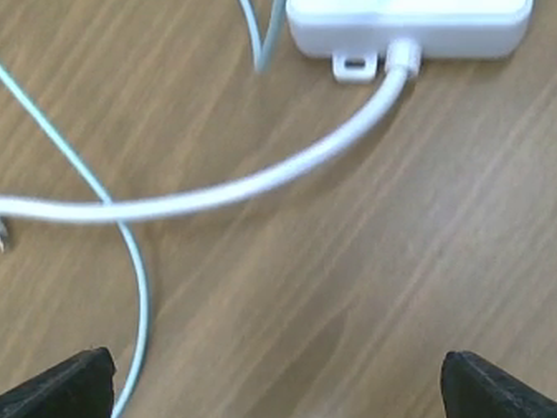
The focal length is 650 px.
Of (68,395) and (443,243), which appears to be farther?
(443,243)

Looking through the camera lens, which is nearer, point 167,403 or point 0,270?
point 167,403

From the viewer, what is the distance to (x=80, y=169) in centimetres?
24.9

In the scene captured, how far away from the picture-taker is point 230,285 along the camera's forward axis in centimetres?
23.4

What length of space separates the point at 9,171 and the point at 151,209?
7.8cm

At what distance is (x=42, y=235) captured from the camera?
253mm

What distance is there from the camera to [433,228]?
22.4 centimetres

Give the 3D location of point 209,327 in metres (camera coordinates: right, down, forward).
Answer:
(-0.025, 0.043, 0.232)

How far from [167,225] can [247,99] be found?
5.5 centimetres

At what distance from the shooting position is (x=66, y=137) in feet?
0.850

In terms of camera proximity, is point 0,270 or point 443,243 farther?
point 0,270

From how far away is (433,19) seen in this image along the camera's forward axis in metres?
0.210

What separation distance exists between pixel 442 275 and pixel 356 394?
5.1 centimetres

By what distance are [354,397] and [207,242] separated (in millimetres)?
77

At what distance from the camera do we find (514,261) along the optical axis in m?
0.216

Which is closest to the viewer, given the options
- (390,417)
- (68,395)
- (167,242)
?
(68,395)

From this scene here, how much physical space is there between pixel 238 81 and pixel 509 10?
0.098 metres

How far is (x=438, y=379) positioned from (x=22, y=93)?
0.193 m

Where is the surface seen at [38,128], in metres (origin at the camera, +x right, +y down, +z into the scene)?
(-0.094, -0.031, 0.263)

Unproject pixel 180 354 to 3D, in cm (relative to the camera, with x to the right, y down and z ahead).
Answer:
(-3.5, 5.3, 23.2)

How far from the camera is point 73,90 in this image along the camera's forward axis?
263 mm

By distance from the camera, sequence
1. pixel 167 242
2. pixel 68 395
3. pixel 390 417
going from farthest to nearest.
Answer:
pixel 167 242
pixel 390 417
pixel 68 395

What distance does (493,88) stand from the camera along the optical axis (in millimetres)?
230
